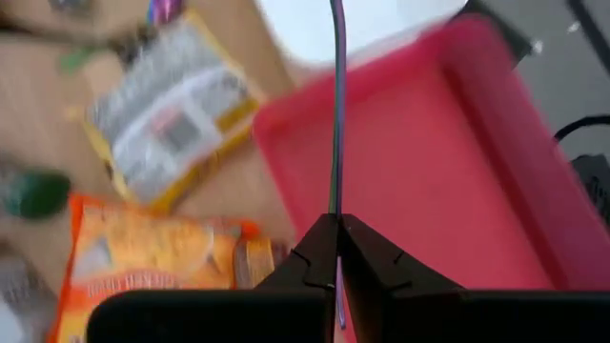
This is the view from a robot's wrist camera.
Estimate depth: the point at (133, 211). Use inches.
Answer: 9.3 inches.
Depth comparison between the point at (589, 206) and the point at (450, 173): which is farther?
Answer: The point at (450, 173).
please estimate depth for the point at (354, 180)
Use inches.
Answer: 10.5 inches.
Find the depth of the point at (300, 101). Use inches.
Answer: 9.6 inches.
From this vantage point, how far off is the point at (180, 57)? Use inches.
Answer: 9.2 inches.
